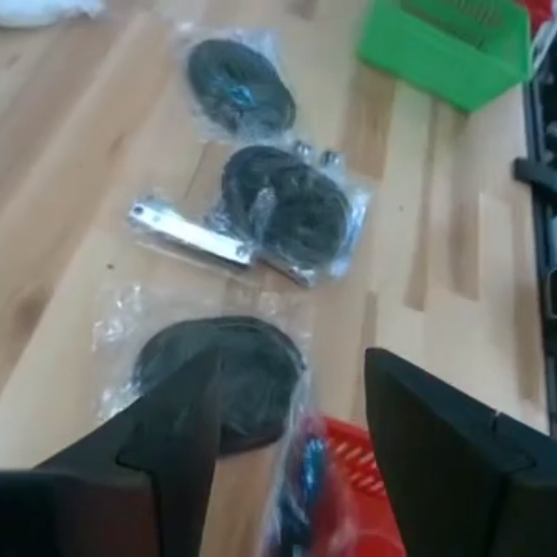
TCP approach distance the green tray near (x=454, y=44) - 36 cm
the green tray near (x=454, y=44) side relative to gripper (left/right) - right
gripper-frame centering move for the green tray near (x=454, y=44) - right by 15 cm; up by 10 cm
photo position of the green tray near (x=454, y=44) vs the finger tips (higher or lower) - higher
